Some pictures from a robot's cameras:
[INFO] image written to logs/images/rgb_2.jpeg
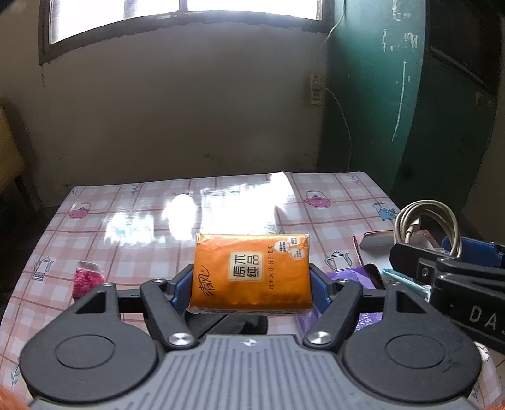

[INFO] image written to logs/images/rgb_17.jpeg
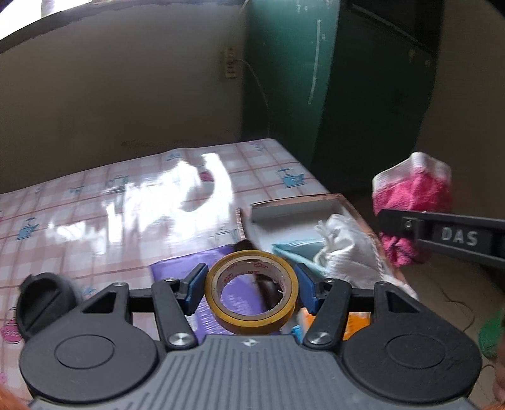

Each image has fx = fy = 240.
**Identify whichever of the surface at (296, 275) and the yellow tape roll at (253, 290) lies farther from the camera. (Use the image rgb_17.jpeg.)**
yellow tape roll at (253, 290)

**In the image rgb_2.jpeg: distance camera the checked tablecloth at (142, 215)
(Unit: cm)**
47.3

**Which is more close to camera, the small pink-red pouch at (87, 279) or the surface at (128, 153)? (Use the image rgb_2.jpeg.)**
small pink-red pouch at (87, 279)

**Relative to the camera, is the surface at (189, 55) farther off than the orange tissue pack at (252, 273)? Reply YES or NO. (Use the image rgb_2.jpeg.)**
YES

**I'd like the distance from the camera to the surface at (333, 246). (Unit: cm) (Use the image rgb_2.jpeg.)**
42.1

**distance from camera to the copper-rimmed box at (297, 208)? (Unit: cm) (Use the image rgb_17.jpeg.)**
39.2

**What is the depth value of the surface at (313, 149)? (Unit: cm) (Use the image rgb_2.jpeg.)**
125.7

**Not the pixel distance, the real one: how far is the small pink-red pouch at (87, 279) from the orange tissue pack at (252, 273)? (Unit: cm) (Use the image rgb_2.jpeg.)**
28.1

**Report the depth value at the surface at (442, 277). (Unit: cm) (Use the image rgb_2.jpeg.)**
7.0

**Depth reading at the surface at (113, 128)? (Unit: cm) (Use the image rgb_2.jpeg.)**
91.0

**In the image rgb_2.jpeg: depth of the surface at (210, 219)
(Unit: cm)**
46.9

